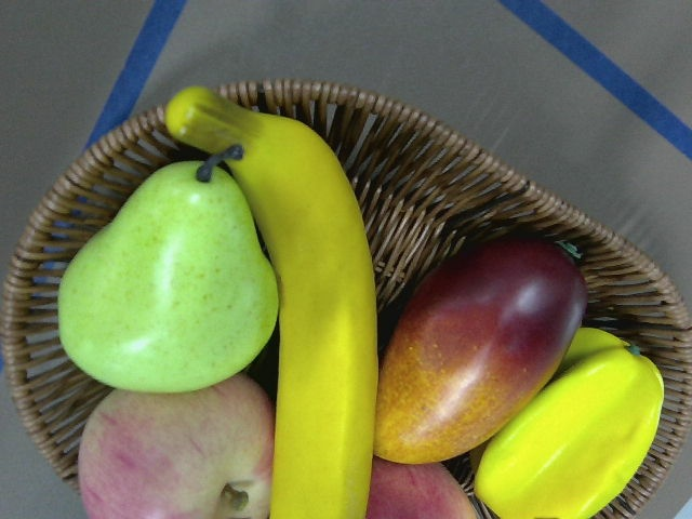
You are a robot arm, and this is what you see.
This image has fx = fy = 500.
depth reading for pixel [649, 38] (metres) ... 0.21
pixel [527, 41] depth from viewpoint (metres) ... 0.21
Euclidean distance pixel [649, 38] to pixel [164, 249] (metres) ... 0.21
camera range to pixel [164, 249] (metres) ... 0.16
pixel [383, 23] camera range (metres) ... 0.20
